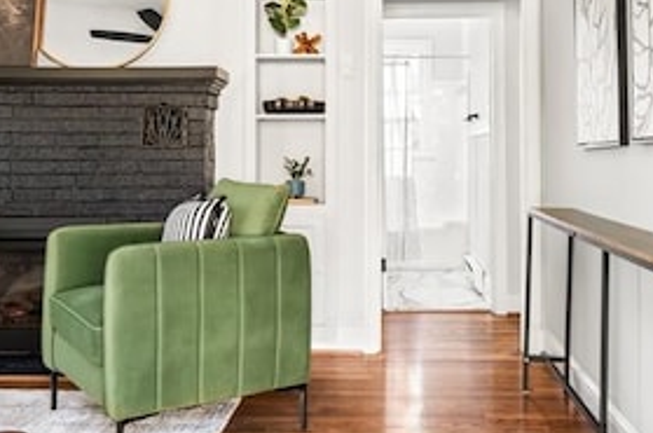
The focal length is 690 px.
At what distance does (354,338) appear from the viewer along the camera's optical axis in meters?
3.81

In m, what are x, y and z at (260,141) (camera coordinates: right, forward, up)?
(-0.35, 3.98, 0.43)

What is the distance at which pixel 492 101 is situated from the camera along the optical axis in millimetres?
4647

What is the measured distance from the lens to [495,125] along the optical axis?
15.2ft

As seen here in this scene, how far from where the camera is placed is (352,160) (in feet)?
12.5

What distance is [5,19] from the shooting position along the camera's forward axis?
396cm

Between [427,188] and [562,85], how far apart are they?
3.22 metres

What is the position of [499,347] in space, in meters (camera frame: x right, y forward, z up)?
(0.97, 3.73, -0.72)

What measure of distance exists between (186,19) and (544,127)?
206 cm

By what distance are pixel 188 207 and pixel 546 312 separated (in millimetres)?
1901

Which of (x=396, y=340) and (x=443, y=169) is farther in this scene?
(x=443, y=169)

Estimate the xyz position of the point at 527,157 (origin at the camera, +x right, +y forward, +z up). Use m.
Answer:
(1.12, 3.67, 0.32)

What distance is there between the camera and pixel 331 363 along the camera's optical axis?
3586 mm

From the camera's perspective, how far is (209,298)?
97.6 inches

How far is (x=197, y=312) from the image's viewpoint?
2462mm

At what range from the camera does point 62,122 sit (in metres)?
3.86

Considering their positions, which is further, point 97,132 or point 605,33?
point 97,132

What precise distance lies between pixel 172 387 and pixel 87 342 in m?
0.34

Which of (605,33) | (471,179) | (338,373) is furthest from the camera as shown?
(471,179)

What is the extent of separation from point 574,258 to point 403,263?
348cm

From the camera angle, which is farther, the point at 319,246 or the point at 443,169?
the point at 443,169

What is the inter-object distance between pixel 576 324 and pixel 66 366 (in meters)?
2.08

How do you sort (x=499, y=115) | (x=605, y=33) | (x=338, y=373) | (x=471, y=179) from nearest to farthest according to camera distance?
(x=605, y=33) < (x=338, y=373) < (x=499, y=115) < (x=471, y=179)
